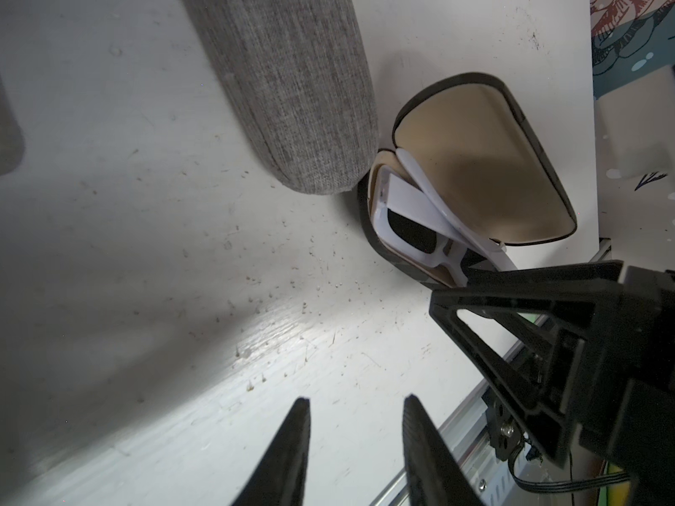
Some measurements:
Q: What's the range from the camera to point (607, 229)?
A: That's 46.1 centimeters.
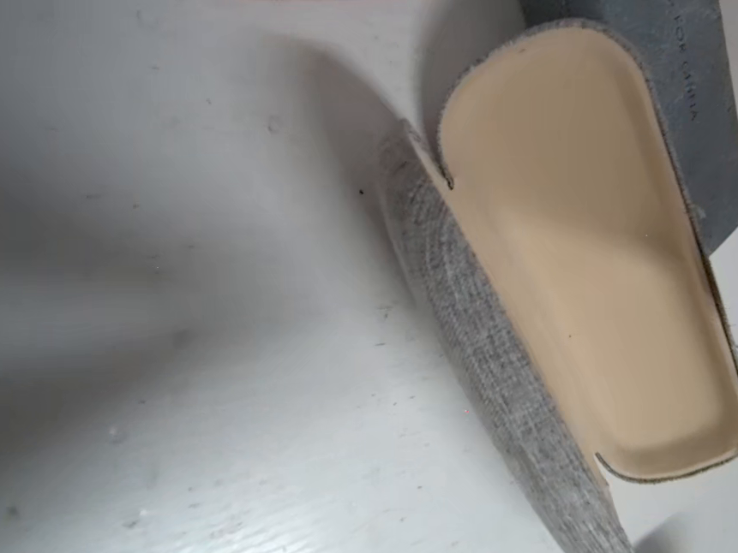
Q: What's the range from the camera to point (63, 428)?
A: That's 12.4 centimeters.
